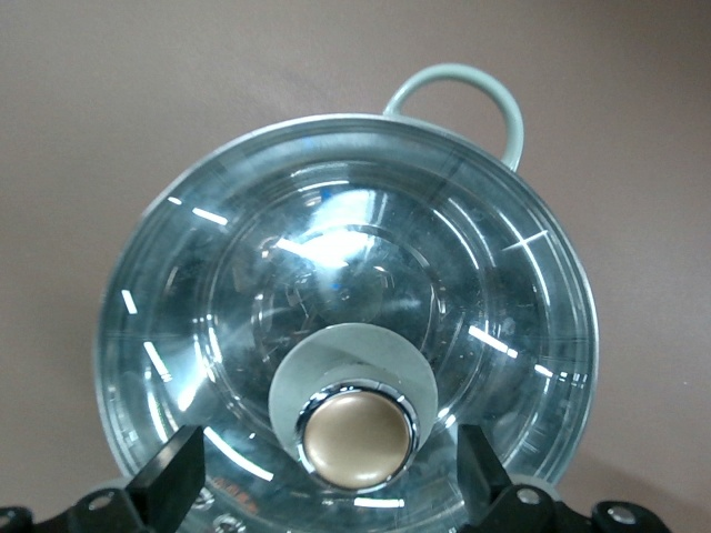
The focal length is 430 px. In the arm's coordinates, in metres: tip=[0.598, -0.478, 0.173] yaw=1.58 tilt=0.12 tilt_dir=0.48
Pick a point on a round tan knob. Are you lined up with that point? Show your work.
Round tan knob: pixel (356, 436)
Where the gripper would land: (331, 434)
Error right in the image ≈ 0.008 m
Error up in the image ≈ 0.007 m
Image right, in the arm's axes = (cos(yaw), sin(yaw)) = (cos(1.58), sin(1.58)) = (-0.009, 1.000)
Image up, in the arm's axes = (-sin(yaw), cos(yaw)) = (-1.000, -0.009)
Move = error right · image right + error up · image up = 0.008 · (-0.009, 1.000) + 0.007 · (-1.000, -0.009) = (-0.007, 0.008) m
New position = tip + move = (0.598, -0.478) + (-0.007, 0.008) = (0.591, -0.470) m
Distance to move = √((-0.007)² + 0.008²) = 0.011 m
Lined up (within 0.02 m)? 0.011 < 0.02, so yes
